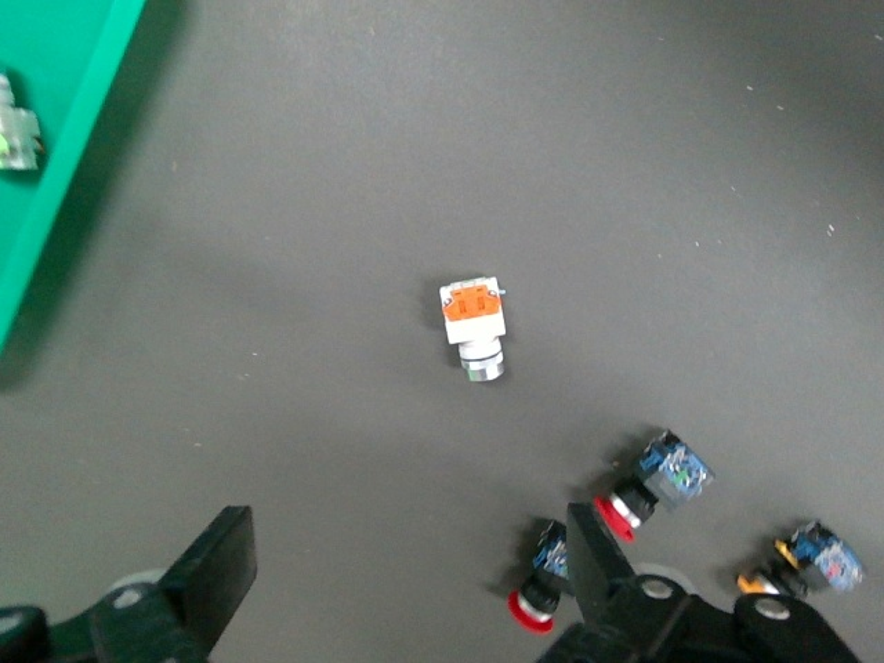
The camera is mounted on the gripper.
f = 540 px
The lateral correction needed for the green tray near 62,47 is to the left.
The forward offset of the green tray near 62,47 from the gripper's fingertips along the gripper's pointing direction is 178 millimetres.
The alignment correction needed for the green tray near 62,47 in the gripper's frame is 222 millimetres left and 223 millimetres up.
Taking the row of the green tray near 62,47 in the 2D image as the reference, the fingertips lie below it.
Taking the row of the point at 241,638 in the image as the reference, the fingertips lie above it.
